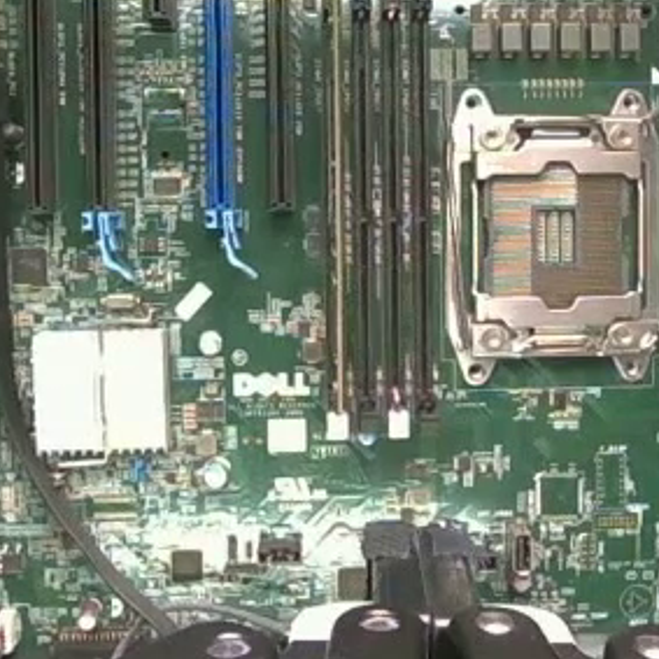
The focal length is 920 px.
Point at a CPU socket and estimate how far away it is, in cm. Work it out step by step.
Location: (553, 194)
Edge pixels: (552, 118), (556, 358)
Span in the image = sqrt((556 - 552)**2 + (358 - 118)**2) = 240 px
Physical span ~ 8.4 cm
Distance = focal length * physical span / span in the image = 920 * 8.4 / 240 = 32.2 cm
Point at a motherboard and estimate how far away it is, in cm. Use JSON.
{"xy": [380, 247], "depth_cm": 32.1}
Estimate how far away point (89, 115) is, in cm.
31.4
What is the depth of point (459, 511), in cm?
32.6
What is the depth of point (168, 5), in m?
0.312
